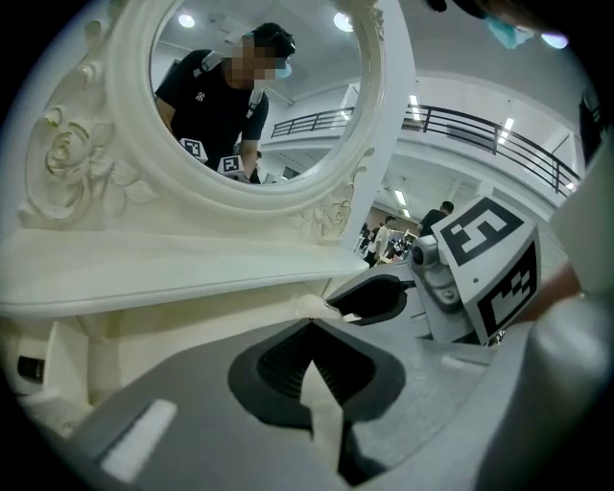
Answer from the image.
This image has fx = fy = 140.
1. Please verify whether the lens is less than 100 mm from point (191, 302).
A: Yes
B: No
B
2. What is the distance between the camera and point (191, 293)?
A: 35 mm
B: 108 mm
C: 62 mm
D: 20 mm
B
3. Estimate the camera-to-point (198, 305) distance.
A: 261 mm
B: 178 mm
B
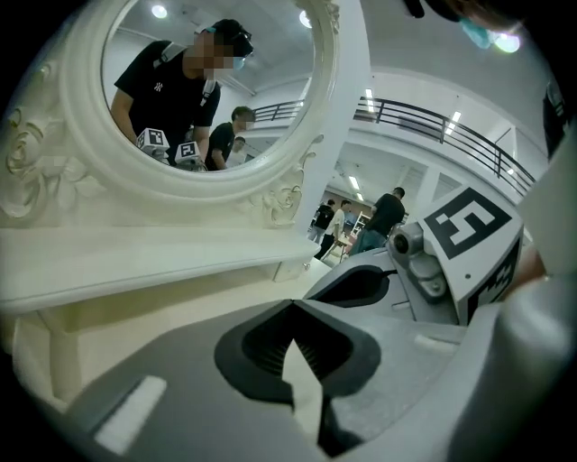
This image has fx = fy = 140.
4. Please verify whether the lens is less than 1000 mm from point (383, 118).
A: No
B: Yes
A
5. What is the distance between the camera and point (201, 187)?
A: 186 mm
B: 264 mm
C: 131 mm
A
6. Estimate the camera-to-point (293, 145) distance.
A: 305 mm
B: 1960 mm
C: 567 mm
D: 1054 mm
A
